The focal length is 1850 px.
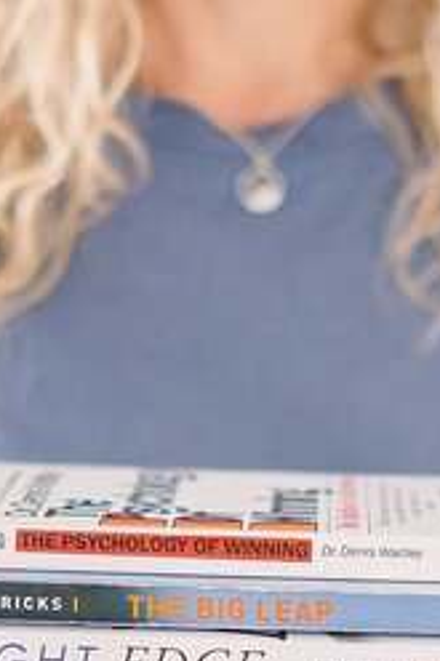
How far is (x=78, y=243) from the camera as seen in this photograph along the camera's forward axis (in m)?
1.09

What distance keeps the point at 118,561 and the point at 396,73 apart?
47 centimetres

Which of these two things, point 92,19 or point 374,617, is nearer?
point 374,617

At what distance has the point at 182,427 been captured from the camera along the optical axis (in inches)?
41.1

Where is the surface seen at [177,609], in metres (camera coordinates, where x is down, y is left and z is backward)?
(0.11, 0.02, -0.73)

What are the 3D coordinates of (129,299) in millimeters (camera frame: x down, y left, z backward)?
(-17, 52, -1066)

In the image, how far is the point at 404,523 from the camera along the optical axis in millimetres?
775

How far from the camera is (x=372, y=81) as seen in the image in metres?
1.12

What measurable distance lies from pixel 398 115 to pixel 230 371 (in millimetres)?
190

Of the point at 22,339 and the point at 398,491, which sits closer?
the point at 398,491

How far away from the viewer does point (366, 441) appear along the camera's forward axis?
104 cm

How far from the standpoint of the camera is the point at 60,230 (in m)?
1.08

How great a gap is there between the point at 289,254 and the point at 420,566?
1.16 ft

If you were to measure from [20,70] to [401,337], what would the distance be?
0.28m

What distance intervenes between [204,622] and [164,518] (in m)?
0.05

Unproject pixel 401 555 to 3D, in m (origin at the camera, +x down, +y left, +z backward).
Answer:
(0.09, -0.07, -0.75)

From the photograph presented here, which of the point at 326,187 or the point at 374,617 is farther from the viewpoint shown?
the point at 326,187

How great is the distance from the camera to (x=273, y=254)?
1.07 m

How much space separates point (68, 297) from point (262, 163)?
137mm

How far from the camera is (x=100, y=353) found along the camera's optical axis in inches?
41.6

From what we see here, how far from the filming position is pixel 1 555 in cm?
75
